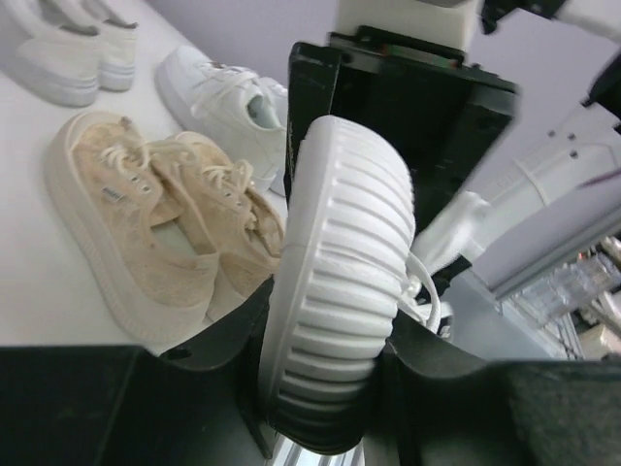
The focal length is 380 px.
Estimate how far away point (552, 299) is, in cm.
89.5
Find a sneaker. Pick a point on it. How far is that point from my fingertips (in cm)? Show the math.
Where the fingertips would meet: pixel (317, 282), depth: about 14.9 cm
Sneaker: pixel (137, 225), depth: about 29.2 cm
Ahead = object depth - fingertip depth = 29.2 - 14.9 = 14.3 cm
Right of the fingertips: about -13.9 cm
Down from the fingertips: about -2.5 cm
Straight-line distance = sqrt(ahead^2 + right^2 + down^2) = sqrt(14.3^2 + (-13.9)^2 + (-2.5)^2) = 20.1 cm
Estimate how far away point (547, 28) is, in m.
0.59
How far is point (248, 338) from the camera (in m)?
0.08
